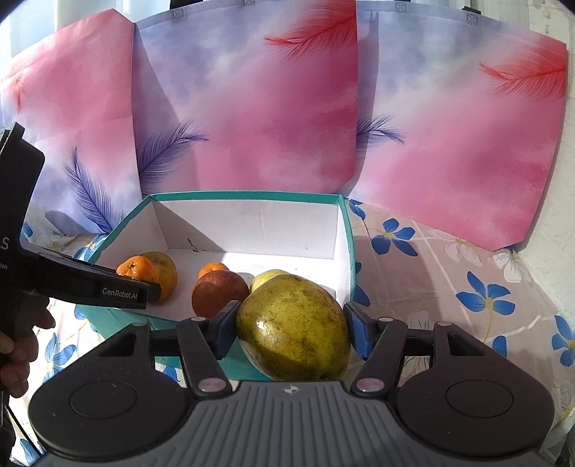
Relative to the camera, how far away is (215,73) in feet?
1.202

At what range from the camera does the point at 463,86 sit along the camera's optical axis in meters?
0.302

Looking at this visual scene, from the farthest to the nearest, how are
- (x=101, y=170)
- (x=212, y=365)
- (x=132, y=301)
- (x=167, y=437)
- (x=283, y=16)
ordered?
(x=101, y=170) > (x=283, y=16) > (x=132, y=301) > (x=212, y=365) > (x=167, y=437)

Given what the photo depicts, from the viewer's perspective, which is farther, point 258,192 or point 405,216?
point 405,216

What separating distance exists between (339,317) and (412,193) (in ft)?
1.333

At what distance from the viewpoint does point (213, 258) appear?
0.401 meters

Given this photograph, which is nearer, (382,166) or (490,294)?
(490,294)

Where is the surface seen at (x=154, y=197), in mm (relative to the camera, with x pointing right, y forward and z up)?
(-204, 361, 68)

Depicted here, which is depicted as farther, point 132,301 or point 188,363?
point 132,301

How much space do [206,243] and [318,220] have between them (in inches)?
7.05

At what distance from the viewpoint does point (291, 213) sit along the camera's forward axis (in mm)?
354

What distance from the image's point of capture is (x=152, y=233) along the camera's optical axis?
378mm

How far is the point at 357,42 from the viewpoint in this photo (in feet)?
1.106

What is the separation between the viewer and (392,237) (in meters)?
0.428

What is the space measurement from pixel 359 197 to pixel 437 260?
0.206 m

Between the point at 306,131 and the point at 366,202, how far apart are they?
7.27 inches

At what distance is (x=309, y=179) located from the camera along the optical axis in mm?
495

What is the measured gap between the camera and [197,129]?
0.427 metres

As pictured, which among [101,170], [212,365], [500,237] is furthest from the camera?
[101,170]

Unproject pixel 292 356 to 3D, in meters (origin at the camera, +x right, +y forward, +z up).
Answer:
(0.001, 0.102, -0.046)

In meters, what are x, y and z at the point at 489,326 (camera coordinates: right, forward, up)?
(0.266, 0.273, -0.112)

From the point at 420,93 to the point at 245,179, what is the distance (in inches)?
13.88

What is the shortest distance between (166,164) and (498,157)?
0.584 meters
